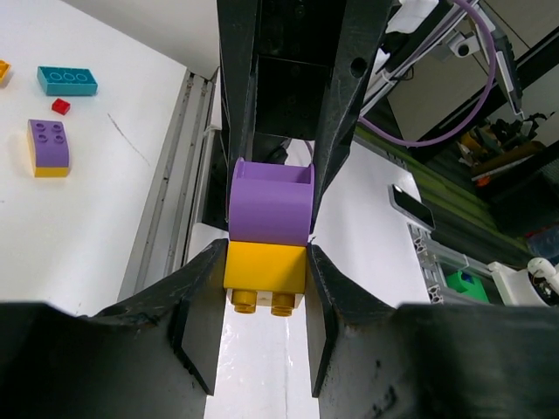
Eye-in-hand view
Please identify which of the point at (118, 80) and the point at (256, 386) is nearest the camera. the point at (256, 386)
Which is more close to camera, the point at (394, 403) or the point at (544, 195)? the point at (394, 403)
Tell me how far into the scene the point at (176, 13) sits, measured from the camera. approximately 63.1 centimeters
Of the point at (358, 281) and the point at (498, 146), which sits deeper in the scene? the point at (498, 146)
